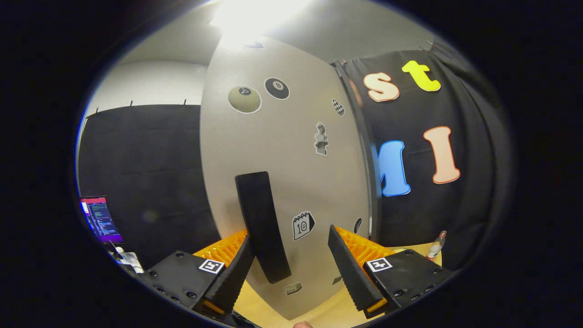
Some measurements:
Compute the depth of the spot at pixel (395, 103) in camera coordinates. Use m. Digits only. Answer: 0.585
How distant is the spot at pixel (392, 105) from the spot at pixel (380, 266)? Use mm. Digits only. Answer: 847
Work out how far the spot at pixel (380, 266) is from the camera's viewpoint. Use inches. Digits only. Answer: 2.4
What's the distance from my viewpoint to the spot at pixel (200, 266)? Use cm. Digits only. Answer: 5.8
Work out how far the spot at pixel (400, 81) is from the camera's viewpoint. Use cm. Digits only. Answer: 52.5
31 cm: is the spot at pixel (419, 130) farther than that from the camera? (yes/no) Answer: yes
